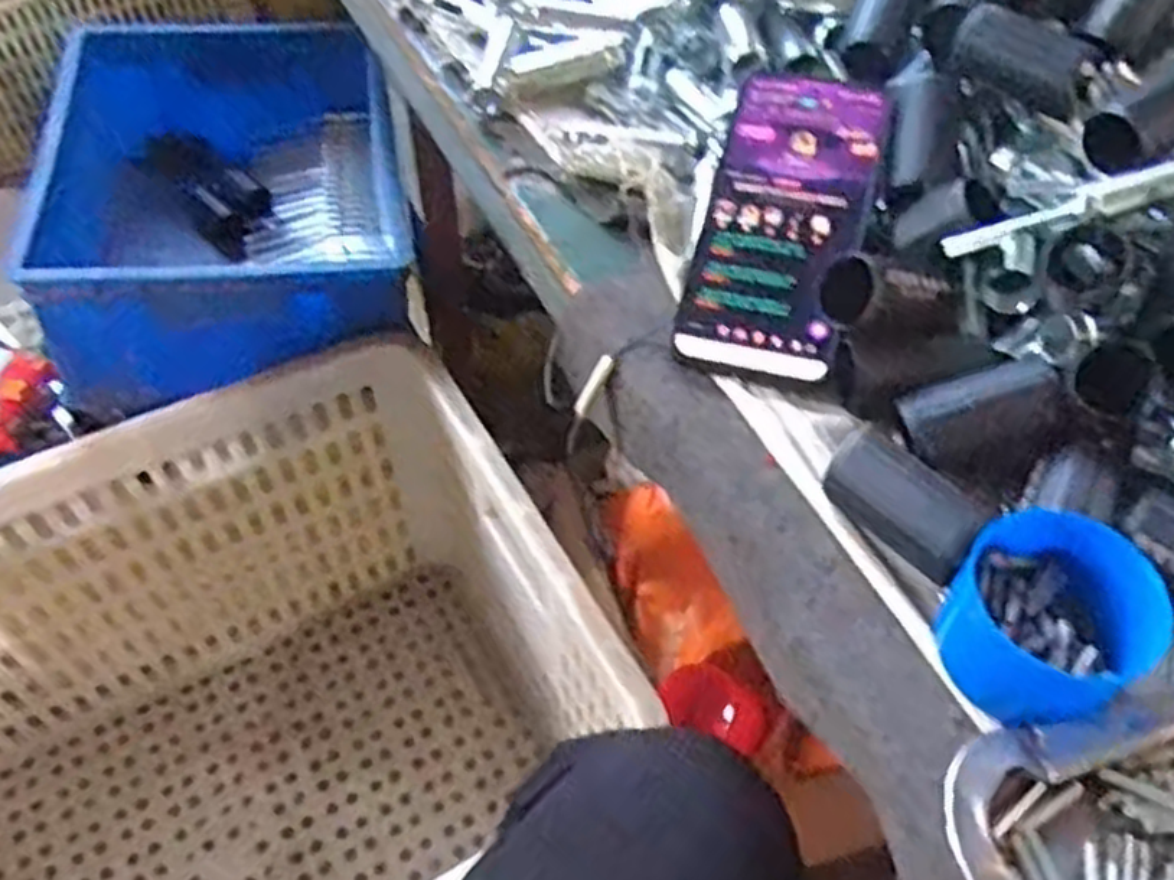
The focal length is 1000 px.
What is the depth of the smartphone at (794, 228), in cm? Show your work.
Opposite edges: (823, 80), (747, 373)
Actual size parallel to the image plane ~ 14.4 cm
Size in pixels = sqrt((823 - 747)**2 + (373 - 80)**2) = 303 px
Depth = focal length * actual size / size in pixels = 1000 * 14.4 / 303 = 47.5 cm
